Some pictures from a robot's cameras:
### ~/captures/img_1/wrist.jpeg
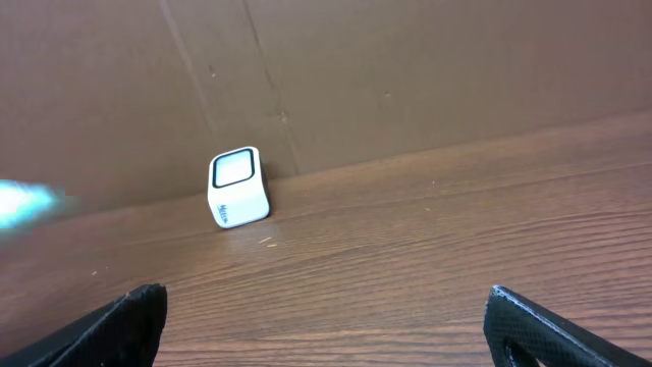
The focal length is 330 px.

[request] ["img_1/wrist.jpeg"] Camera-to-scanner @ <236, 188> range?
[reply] ~518 mm
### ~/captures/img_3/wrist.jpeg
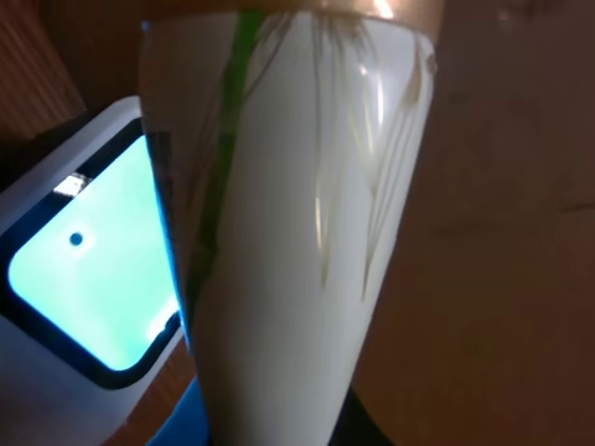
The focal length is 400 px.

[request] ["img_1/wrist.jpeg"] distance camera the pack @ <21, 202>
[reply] ~801 mm
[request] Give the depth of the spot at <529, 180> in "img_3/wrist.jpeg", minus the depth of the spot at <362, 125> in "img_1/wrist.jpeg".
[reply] -398 mm
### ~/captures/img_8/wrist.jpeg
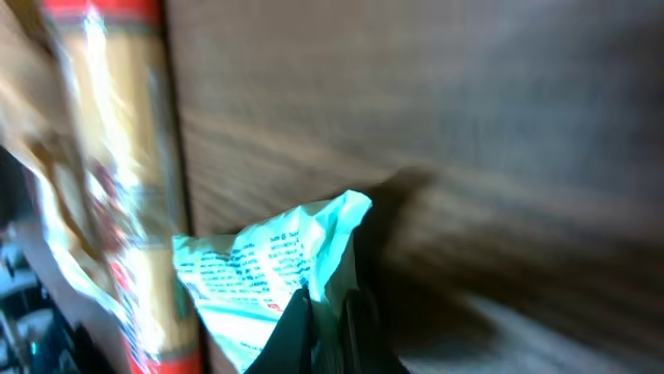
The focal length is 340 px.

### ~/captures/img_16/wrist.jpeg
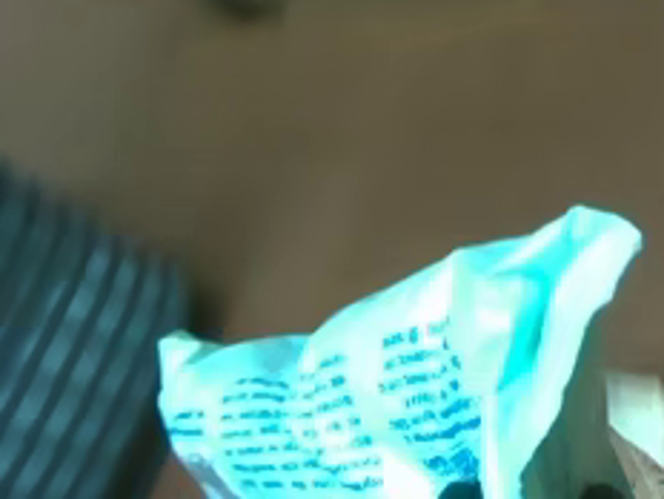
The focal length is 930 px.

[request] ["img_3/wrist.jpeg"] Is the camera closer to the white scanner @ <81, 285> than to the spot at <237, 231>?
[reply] nope
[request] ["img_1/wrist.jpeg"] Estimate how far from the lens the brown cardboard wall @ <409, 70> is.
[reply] ~550 mm
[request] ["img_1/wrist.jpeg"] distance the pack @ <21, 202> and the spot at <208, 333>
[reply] ~774 mm
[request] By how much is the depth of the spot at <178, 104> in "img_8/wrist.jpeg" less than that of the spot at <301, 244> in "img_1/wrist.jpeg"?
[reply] 279 mm
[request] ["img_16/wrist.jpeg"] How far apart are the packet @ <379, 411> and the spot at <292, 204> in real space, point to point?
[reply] ~666 mm
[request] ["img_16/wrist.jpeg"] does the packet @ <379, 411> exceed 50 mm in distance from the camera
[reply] yep
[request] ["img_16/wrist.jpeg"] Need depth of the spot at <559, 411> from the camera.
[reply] ~87 mm
